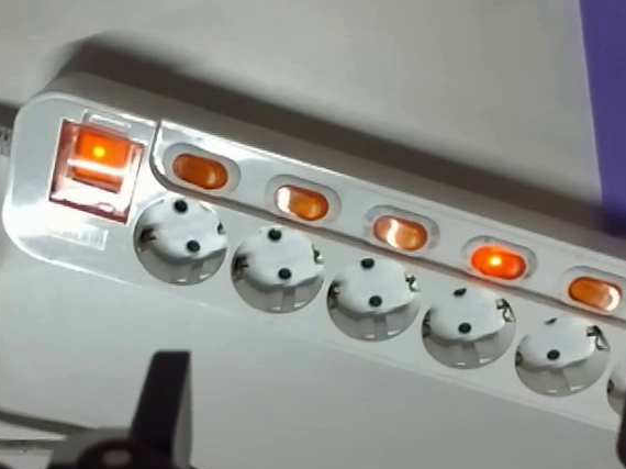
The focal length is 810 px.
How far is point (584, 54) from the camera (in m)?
0.324
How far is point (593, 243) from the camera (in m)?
0.334
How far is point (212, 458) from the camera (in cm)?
43.0
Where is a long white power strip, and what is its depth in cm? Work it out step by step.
Position in the image: (170, 198)
Edge pixels: (348, 350), (402, 173)
Span in the image = √((402 − 348)² + (350 − 173)²) = 185 px
Real span ≈ 7.9 cm
Distance from the camera = focal length × real span / span in the image = 810 × 7.9 / 185 = 34.6 cm
